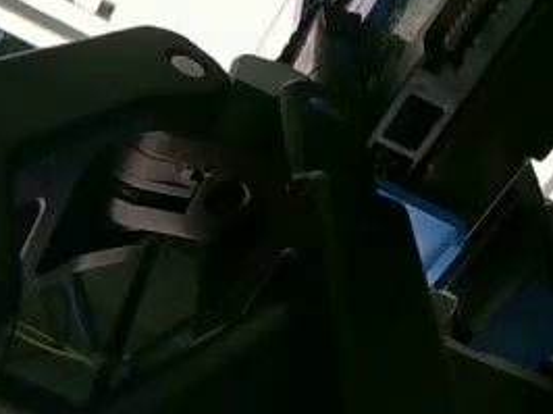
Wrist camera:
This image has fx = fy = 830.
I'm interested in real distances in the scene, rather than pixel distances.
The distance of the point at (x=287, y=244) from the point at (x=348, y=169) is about 1.6 centimeters.
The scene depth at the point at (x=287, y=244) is 9.8 centimeters.
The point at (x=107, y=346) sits 157.2 centimeters from the camera.
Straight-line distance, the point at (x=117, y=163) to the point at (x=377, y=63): 5.2 centimeters.
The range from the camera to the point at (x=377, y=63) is 13.9 centimeters.
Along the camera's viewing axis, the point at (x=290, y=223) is 10.0 centimeters out.
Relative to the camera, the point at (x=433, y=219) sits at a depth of 12.9 centimeters.
